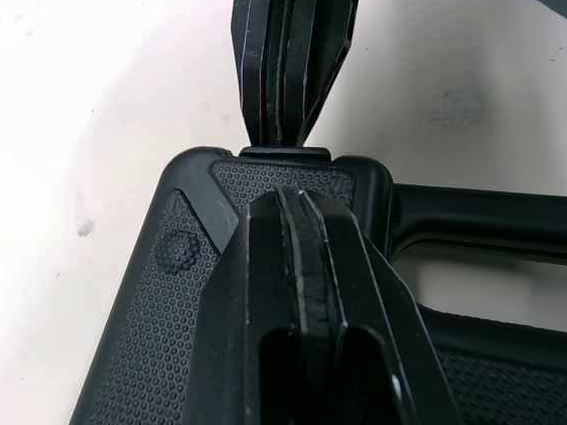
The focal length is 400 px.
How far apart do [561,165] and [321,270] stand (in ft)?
0.44

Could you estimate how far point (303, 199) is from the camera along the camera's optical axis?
86mm

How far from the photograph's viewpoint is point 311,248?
6.6 cm

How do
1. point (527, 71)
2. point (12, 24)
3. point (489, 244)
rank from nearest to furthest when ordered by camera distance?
point (489, 244) < point (527, 71) < point (12, 24)

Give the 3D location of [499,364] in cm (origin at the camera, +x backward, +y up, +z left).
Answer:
(-7.8, -3.0, -4.3)

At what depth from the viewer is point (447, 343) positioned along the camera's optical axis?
8.3 cm

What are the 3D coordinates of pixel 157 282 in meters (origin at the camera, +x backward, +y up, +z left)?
(-0.098, -0.017, 0.032)

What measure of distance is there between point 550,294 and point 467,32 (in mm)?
136

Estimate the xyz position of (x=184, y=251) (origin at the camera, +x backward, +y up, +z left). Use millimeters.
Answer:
(-100, -10, 25)

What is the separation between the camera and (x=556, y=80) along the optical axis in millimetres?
170

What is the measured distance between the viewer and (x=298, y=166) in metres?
0.11

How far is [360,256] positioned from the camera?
0.07 meters

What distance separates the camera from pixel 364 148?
0.17m

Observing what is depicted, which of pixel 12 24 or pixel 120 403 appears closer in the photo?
pixel 120 403

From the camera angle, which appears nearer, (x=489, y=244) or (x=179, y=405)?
(x=179, y=405)

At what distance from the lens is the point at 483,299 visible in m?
0.12

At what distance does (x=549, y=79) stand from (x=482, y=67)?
2.7 cm

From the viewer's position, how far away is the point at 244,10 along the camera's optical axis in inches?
4.40

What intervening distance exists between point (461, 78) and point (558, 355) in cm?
14.0

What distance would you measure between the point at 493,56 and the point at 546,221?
111 mm

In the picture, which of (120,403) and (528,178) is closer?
(120,403)

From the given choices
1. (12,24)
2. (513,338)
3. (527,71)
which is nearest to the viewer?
(513,338)

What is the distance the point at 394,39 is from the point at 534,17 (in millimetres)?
65
